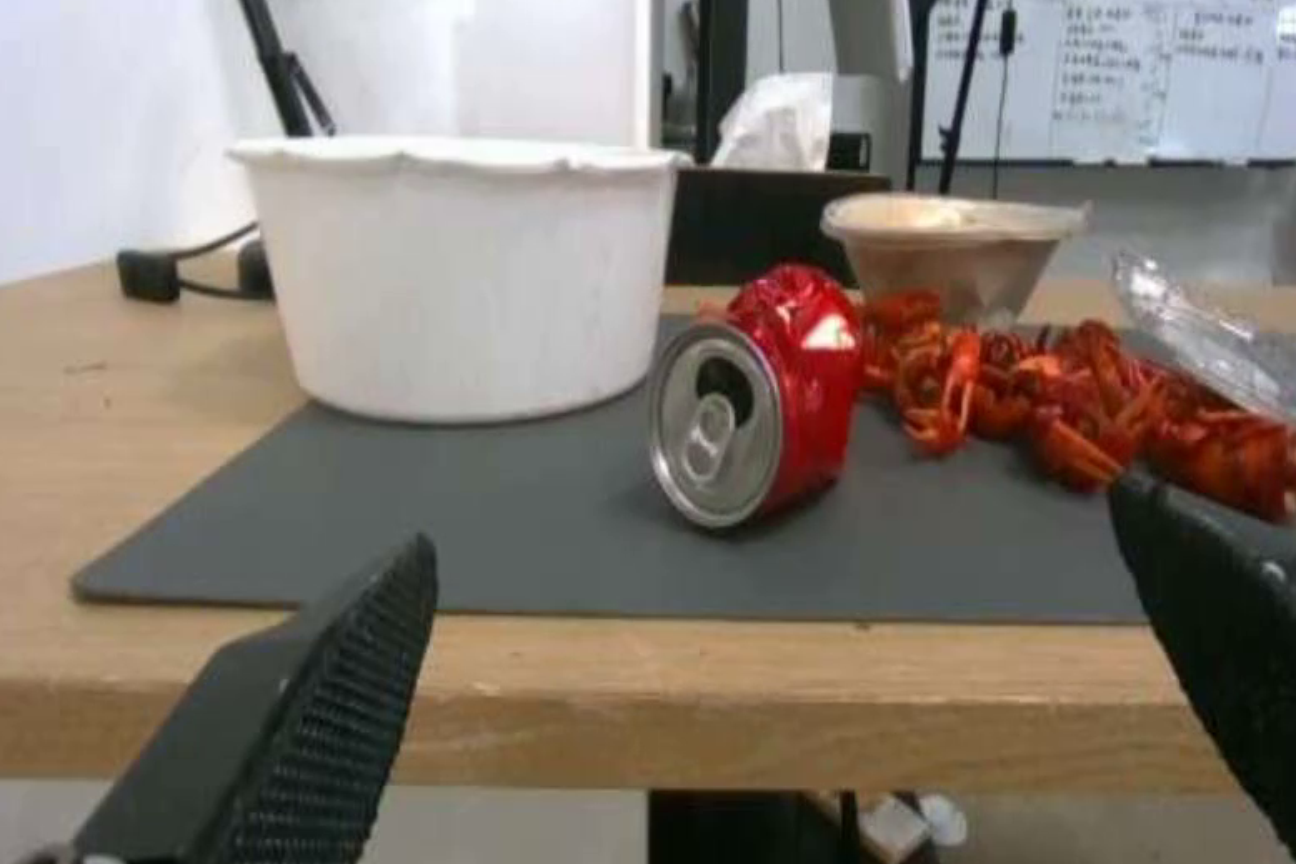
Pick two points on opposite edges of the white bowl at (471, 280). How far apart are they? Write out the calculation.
Real size ~ 18.2 cm
Opposite edges: (273, 277), (661, 284)
Size in pixels = sqrt((661 - 273)**2 + (284 - 277)**2) = 388 px
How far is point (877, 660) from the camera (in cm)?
22.1
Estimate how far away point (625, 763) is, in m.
0.207
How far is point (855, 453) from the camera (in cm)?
35.6
